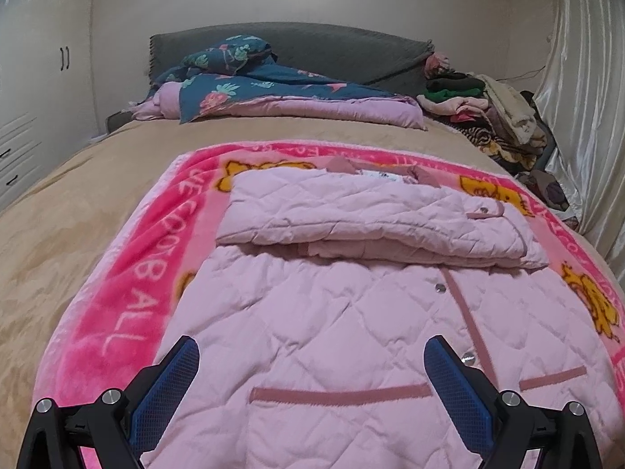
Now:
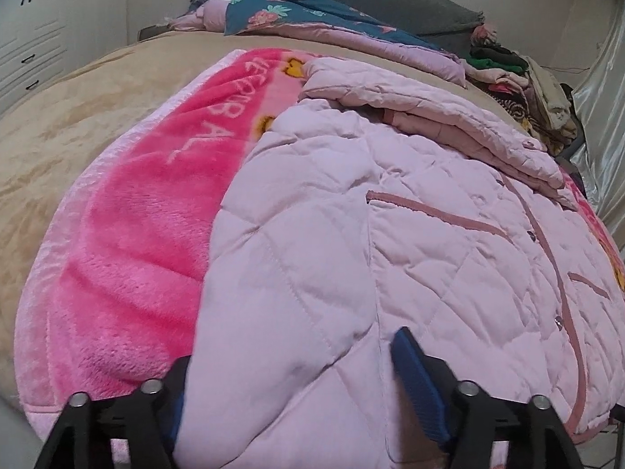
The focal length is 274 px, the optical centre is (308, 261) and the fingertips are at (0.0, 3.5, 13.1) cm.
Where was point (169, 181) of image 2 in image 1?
[106, 375]
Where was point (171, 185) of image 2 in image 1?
[108, 380]
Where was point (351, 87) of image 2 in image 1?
[258, 228]
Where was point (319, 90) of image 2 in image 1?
[228, 237]
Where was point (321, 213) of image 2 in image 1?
[188, 447]
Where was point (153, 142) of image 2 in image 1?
[94, 318]
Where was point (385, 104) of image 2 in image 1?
[295, 239]
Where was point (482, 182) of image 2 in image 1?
[409, 310]
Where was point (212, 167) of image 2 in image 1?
[135, 361]
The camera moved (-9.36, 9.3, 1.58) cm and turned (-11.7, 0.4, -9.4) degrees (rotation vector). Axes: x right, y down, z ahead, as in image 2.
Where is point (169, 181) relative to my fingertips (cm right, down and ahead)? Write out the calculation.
In image 1: (106, 375)
Lens distortion: too large to triangulate
Depth ~ 18.2 cm
Right of the camera ~ -10.6 cm
Down from the camera ~ -6.0 cm
Offset = (right, down, depth) - fingertips = (-10.6, -6.0, 18.2) - (0.0, 3.5, 13.1) = (-10.6, -9.5, 5.1) cm
Between the fingers? no
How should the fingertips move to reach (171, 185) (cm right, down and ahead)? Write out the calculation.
In image 1: (108, 380)
Lens distortion: too large to triangulate
Depth ~ 18.0 cm
Right of the camera ~ -10.2 cm
Down from the camera ~ -5.6 cm
Offset = (right, down, depth) - fingertips = (-10.2, -5.6, 18.0) - (0.0, 3.5, 13.1) = (-10.2, -9.1, 4.9) cm
Between the fingers? no
